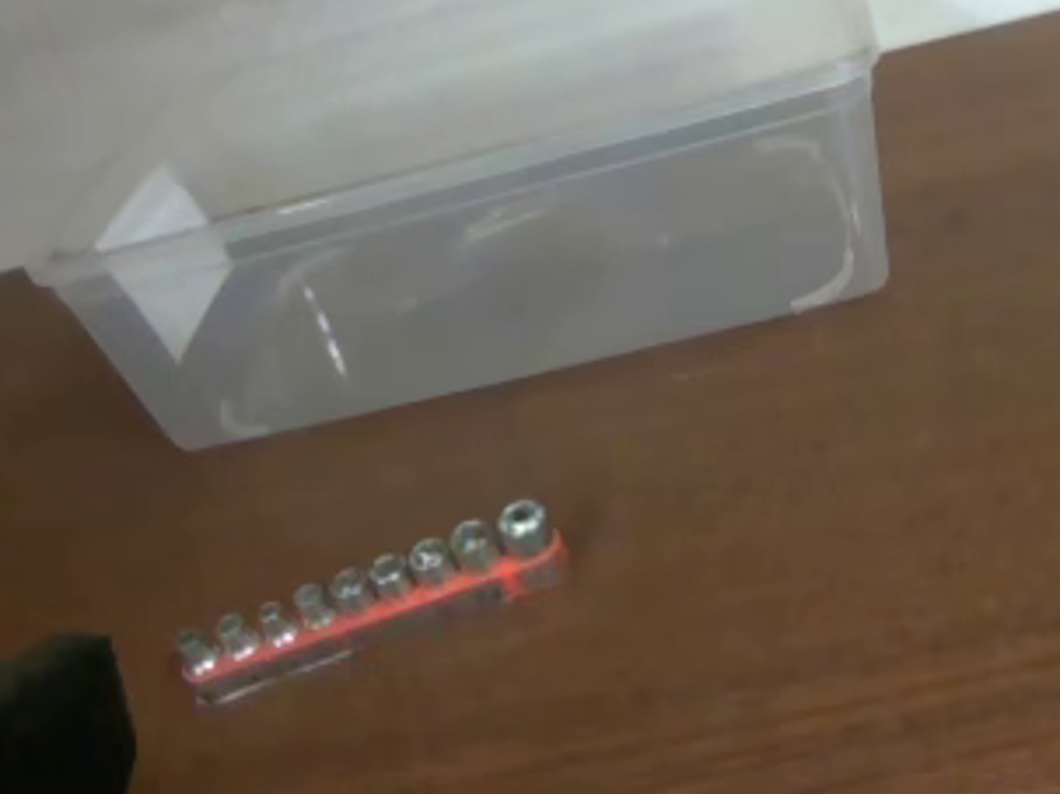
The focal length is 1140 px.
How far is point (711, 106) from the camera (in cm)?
37.4
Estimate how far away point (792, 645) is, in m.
0.307
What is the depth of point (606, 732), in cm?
29.8
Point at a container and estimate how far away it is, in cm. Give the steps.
Pixel: (533, 183)
Edge pixels: (61, 299), (868, 97)
Size in pixels = √((868 − 61)² + (299 − 97)²) = 832 px
Physical size ≈ 30.3 cm
Depth = focal length × physical size ÷ size in pixels = 1140 × 30.3 ÷ 832 = 41.5 cm
